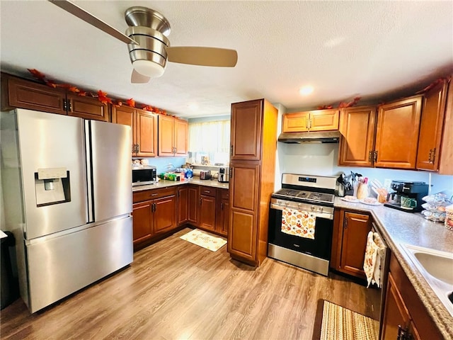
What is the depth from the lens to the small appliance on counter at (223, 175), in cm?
357.2
